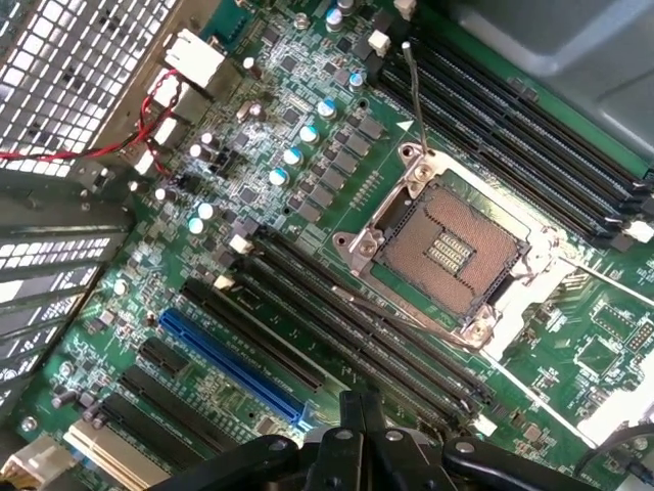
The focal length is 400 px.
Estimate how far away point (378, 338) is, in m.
0.208
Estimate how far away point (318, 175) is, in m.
0.208
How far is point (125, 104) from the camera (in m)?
0.182
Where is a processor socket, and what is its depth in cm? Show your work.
Pixel: (450, 252)
Endpoints: (405, 317), (499, 190)
Span in the image = √((499 - 405)² + (317 - 190)²) = 158 px
Physical span ≈ 8.0 cm
Depth = focal length × physical span / span in the image = 400 × 8.0 / 158 = 20.3 cm
